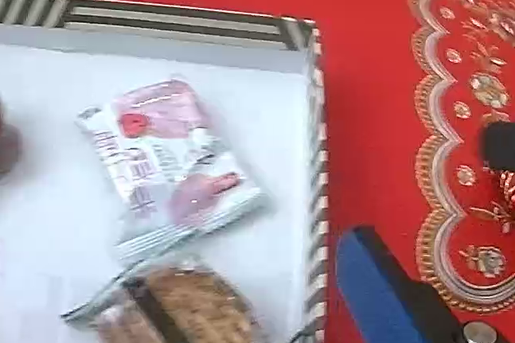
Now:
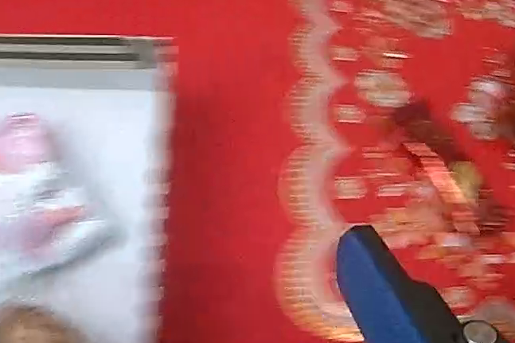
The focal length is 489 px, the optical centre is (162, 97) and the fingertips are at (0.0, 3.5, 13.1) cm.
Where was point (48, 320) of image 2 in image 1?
[208, 282]
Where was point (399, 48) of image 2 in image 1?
[499, 56]
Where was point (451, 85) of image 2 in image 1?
out of view
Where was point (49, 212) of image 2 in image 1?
[202, 177]
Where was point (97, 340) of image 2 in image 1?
[257, 303]
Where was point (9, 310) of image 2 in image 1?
[167, 272]
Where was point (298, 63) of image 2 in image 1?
[417, 61]
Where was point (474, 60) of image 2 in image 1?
out of view
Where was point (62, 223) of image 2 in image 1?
[220, 188]
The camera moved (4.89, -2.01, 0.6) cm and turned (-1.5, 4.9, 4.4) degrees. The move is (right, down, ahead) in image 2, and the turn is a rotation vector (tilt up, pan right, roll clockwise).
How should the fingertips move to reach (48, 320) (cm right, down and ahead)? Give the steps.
In image 1: (208, 282)
Lens distortion: too large to triangulate
Depth ≈ 15.8 cm
Right of the camera ≈ -4.0 cm
Down from the camera ≈ 8.0 cm
From the fingertips = (right, down, depth) - fingertips = (-4.0, 8.0, 15.8) - (0.0, 3.5, 13.1) = (-4.0, 4.5, 2.7) cm
Would closing now pinch that exact spot? no
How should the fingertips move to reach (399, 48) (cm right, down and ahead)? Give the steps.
In image 1: (499, 56)
Lens distortion: too large to triangulate
Depth ≈ 27.5 cm
Right of the camera ≈ 14.6 cm
Down from the camera ≈ -3.0 cm
From the fingertips = (right, down, depth) - fingertips = (14.6, -3.0, 27.5) - (0.0, 3.5, 13.1) = (14.6, -6.5, 14.4) cm
Would closing now pinch that exact spot? no
